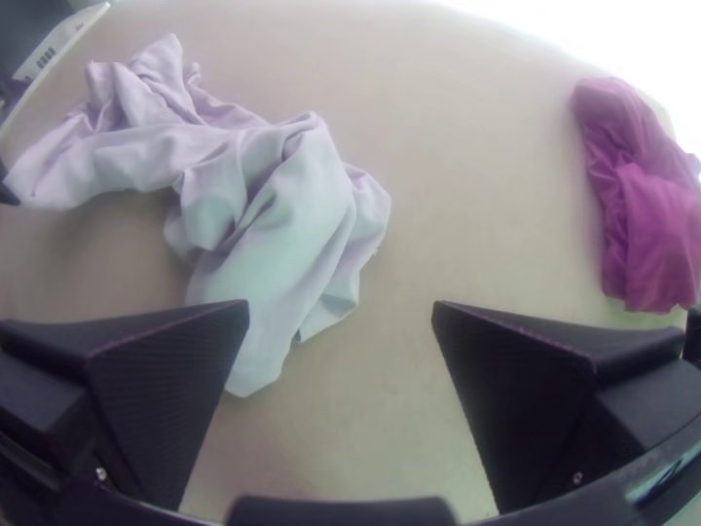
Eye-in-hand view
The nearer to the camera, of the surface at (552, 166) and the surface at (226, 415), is the surface at (226, 415).
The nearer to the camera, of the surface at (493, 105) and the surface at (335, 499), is the surface at (335, 499).
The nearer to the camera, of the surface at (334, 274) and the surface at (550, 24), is the surface at (334, 274).
